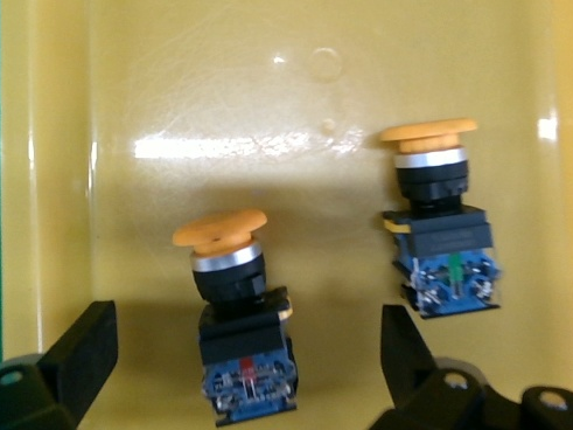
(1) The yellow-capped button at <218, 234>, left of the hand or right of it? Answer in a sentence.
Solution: I'm going with left.
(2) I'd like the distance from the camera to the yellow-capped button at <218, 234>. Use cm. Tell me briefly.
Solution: Estimated at 18 cm.
